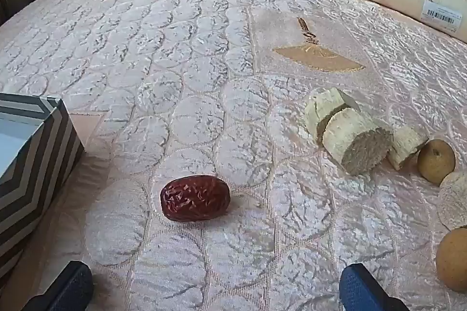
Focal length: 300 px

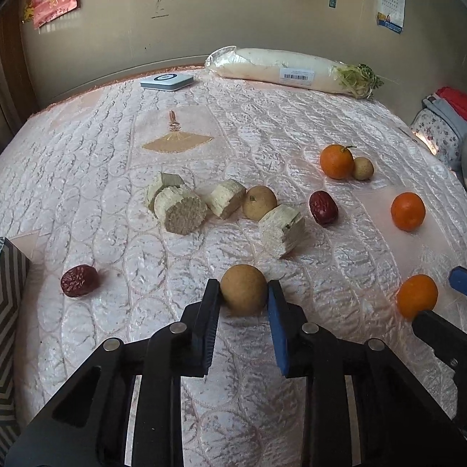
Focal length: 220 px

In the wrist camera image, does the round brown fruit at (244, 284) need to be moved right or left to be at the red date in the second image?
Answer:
right
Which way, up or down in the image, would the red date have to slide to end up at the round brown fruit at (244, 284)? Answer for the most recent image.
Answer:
down
